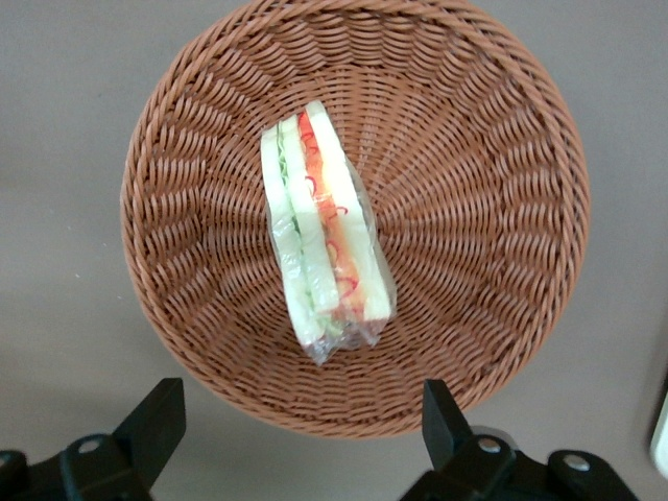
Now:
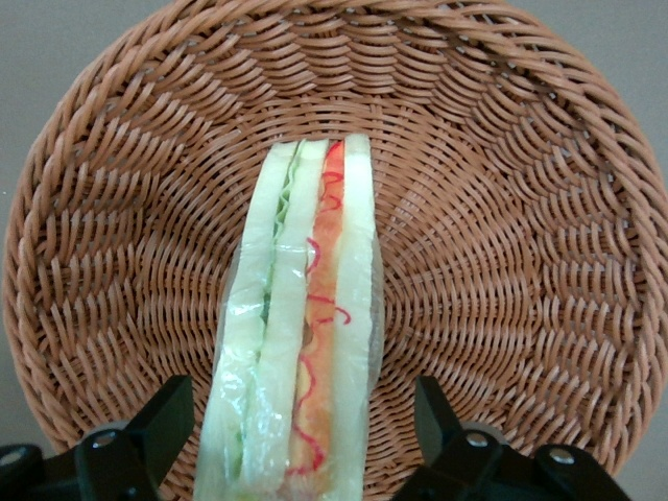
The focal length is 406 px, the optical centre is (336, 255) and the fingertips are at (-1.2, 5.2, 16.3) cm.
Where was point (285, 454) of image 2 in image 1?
[335, 290]
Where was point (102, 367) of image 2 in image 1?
[214, 329]
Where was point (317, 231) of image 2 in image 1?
[309, 169]
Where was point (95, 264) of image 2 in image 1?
[182, 262]
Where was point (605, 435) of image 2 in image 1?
[557, 270]
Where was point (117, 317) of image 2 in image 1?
[209, 295]
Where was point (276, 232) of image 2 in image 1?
[285, 182]
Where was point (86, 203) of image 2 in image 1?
[162, 221]
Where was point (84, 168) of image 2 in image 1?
[153, 198]
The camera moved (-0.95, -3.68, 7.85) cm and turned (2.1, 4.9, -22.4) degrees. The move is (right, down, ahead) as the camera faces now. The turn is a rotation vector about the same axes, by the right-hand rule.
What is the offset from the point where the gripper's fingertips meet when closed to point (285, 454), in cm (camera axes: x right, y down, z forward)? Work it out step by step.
In image 1: (335, 290)
Lens distortion: small
Corrected for the turn = (335, 290) rotated by (-2.1, -4.9, 22.4) degrees = (285, 295)
Disparity in y = 295 - 454 = -159 px
Pixels from centre = 295 - 255 = 40 px
Depth = (focal length * move down - pixels from centre * move ahead) / disparity = (406 * (-3.68) - 40 * 7.85) / (-159) = (-1494.08 - 314) / (-159) = -1808.08 / (-159) = 11.4 cm
Right of the camera = (x - centre x) * depth / focal length = (285 - 336) * 11.4 / 406 = -1.4 cm
Down from the camera = (y - centre y) * depth / focal length = (454 - 255) * 11.4 / 406 = 5.6 cm
From the fingertips = (right, down, depth) - fingertips = (-1.4, 5.6, 11.4) - (-1.2, 5.2, 16.3) = (-0.2, 0.4, -4.9) cm
Between the fingers? no
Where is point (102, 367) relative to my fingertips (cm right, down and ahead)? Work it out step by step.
In image 1: (214, 329)
Lens distortion: small
Corrected for the turn = (214, 329) rotated by (-2.1, -4.9, 22.4) degrees = (152, 286)
Disparity in y = 286 - 367 = -81 px
Pixels from centre = 286 - 255 = 31 px
Depth = (focal length * move down - pixels from centre * move ahead) / disparity = (406 * (-3.68) - 31 * 7.85) / (-81) = (-1494.08 - 243.35) / (-81) = -1737.43 / (-81) = 21.4 cm
Right of the camera: about -12.5 cm
Down from the camera: about 6.0 cm
From the fingertips = (right, down, depth) - fingertips = (-12.5, 6.0, 21.4) - (-1.2, 5.2, 16.3) = (-11.3, 0.8, 5.1) cm
Between the fingers? no
